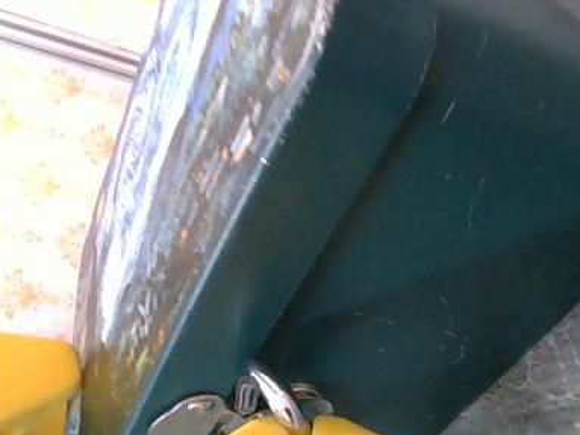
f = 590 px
> Give me the depth of the padlock near (277, 397).
a. 240 mm
b. 149 mm
c. 92 mm
c
> Looking at this photo, what's the depth of the starry-print box near (455, 170)?
a. 82 mm
b. 179 mm
a
> From the spot at pixel (12, 366), how far is the starry-print box near (455, 170)?
a. 49 mm
b. 249 mm
c. 84 mm
d. 145 mm
d
> Find the distance between the spot at pixel (165, 59) and the camera.
a. 313 mm
b. 153 mm
c. 75 mm
d. 37 mm
b
> Looking at this photo, what's the depth of the spot at pixel (567, 343)?
a. 114 mm
b. 52 mm
c. 169 mm
d. 77 mm
a
